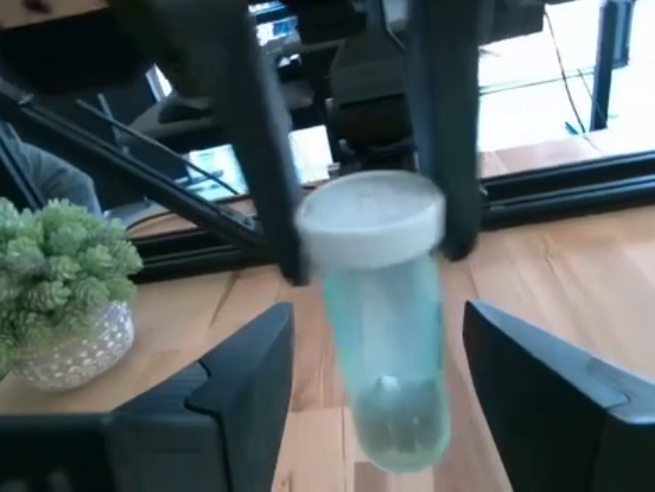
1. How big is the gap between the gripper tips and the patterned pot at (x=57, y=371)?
I'd put it at 32.5 centimeters.
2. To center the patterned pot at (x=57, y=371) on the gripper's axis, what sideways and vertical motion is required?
It's 22.4 centimeters left and 15.2 centimeters down in the gripper's frame.
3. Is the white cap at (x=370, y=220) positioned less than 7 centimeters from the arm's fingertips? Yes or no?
yes
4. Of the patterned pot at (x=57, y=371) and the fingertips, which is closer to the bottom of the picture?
The patterned pot at (x=57, y=371) is closer to the bottom edge than the fingertips.
